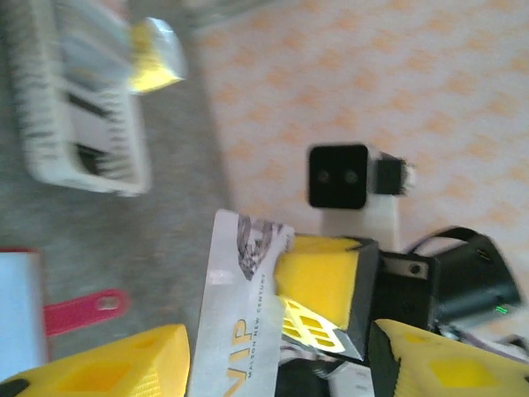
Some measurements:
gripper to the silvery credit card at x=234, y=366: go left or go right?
Looks like left.
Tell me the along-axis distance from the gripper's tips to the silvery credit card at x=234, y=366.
I'd say 0.5 inches.
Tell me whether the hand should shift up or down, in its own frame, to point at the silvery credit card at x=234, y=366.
You'd move down.
